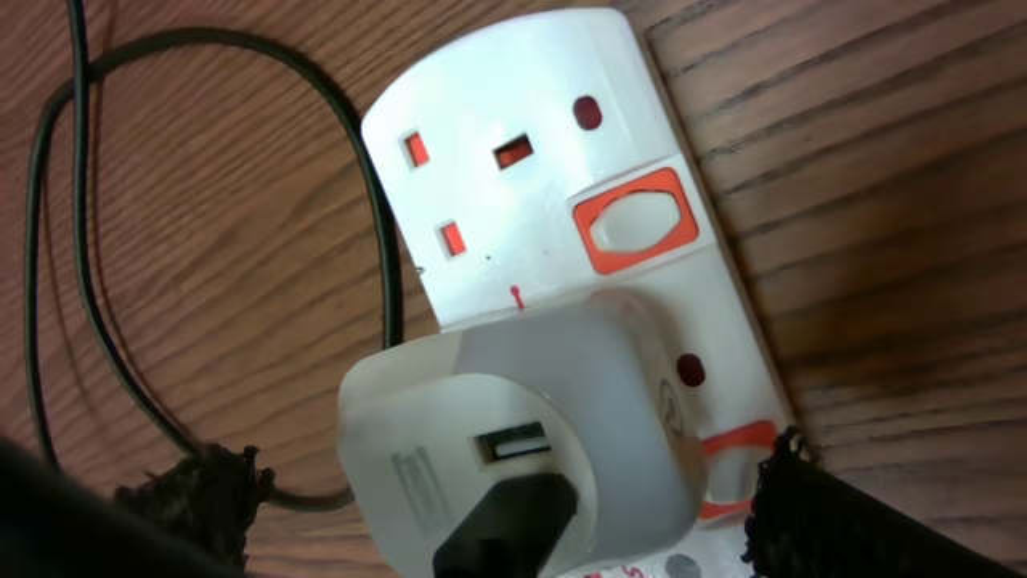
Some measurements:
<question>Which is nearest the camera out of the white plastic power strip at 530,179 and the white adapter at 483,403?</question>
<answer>the white adapter</answer>
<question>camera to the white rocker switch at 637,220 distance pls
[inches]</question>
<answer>4.1in</answer>
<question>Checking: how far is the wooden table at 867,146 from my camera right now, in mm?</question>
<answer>104mm</answer>
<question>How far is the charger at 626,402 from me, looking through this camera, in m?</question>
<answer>0.078m</answer>
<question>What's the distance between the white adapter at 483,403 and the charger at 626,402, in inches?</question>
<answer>0.9in</answer>
